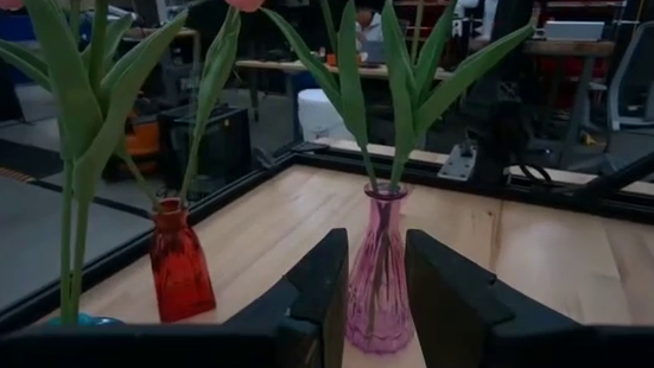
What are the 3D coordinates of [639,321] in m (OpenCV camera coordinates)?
(0.302, 0.133, 0.354)

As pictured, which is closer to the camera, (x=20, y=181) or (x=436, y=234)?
(x=436, y=234)

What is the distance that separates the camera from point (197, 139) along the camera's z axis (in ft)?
1.090

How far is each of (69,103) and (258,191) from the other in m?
0.507

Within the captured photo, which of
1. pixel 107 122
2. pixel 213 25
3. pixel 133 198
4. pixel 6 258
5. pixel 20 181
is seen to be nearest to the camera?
pixel 107 122

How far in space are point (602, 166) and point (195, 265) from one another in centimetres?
294.9

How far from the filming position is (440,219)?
55.0 cm

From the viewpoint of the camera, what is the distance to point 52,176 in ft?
9.239

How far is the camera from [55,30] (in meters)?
0.133

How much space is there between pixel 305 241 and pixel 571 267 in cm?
32.3

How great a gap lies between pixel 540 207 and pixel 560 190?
0.042 metres

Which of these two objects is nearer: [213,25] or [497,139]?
[213,25]

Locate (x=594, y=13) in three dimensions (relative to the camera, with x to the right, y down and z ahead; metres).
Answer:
(2.119, -1.352, 2.908)

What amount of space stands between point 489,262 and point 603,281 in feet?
0.398

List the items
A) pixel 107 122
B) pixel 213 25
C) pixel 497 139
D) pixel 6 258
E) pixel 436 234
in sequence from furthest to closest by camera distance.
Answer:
pixel 6 258
pixel 497 139
pixel 436 234
pixel 213 25
pixel 107 122

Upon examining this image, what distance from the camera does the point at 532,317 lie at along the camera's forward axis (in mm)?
59

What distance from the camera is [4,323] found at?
1.190ft

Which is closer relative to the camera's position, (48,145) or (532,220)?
(532,220)

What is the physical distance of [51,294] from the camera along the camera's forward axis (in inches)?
15.59

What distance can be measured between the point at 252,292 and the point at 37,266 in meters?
1.927

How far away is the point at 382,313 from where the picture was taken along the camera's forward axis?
326mm

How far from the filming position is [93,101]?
0.151 meters

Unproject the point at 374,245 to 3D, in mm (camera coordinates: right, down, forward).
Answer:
(40, 51, 320)
